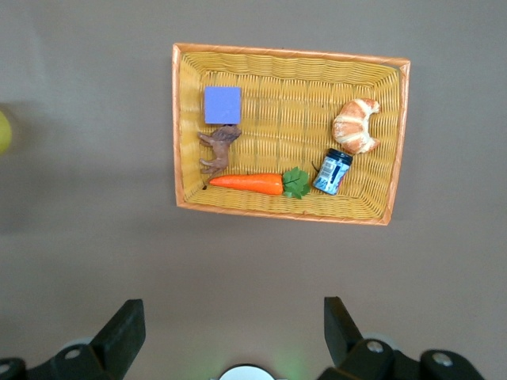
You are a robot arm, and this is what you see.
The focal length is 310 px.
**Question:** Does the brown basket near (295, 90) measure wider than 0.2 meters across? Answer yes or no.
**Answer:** Yes.

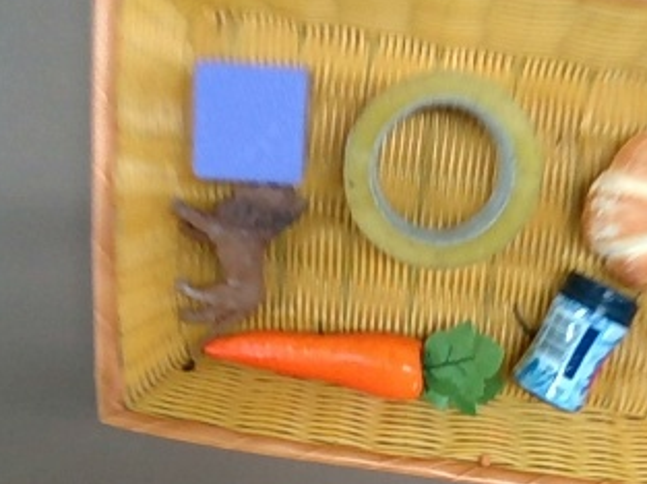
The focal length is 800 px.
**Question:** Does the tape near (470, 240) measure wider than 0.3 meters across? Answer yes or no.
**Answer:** No.

